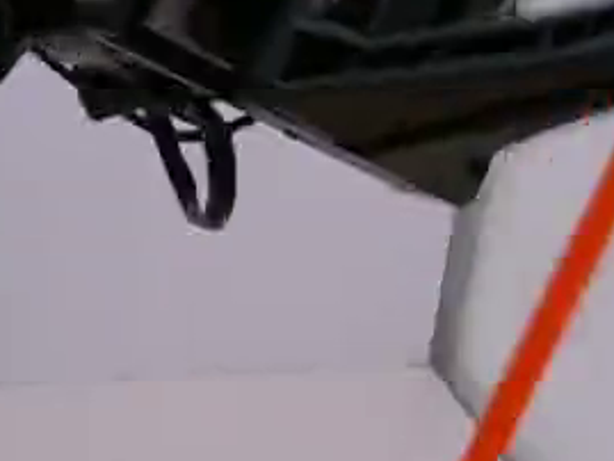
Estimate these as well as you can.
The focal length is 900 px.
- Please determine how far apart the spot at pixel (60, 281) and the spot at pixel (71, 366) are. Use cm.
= 9
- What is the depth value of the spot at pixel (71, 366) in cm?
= 86
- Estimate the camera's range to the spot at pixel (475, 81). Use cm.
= 15
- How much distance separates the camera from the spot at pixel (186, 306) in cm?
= 88
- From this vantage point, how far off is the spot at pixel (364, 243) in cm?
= 91
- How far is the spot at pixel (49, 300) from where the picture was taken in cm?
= 83
